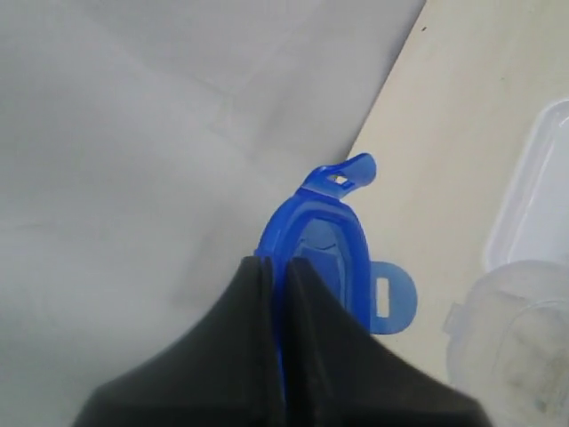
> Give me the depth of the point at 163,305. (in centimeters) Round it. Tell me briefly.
Depth: 46 centimetres.
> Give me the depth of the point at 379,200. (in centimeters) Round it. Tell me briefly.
Depth: 50 centimetres.
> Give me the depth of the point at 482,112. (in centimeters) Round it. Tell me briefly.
Depth: 46 centimetres.
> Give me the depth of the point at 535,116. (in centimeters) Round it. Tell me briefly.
Depth: 42 centimetres.
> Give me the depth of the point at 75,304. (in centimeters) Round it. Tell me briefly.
Depth: 41 centimetres.
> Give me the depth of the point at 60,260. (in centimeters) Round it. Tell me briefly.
Depth: 39 centimetres.
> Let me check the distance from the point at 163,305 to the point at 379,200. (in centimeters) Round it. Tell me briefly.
Approximately 26 centimetres.
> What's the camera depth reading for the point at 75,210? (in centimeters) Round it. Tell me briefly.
It's 40 centimetres away.
